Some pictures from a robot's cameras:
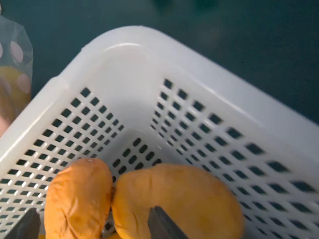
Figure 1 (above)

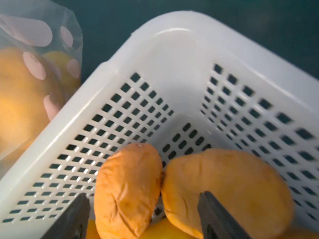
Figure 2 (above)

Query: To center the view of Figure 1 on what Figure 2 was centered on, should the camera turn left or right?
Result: left
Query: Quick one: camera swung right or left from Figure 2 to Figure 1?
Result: right
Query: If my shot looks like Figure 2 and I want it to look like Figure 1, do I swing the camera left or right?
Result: right
